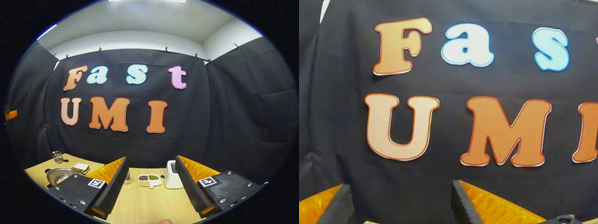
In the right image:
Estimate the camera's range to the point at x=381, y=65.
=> About 37.8 inches
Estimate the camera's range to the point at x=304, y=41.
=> About 33.3 inches
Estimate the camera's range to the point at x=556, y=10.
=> About 37.9 inches
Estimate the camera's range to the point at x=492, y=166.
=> About 33.3 inches
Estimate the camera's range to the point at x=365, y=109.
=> About 36.5 inches
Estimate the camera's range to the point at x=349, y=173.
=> About 34.7 inches
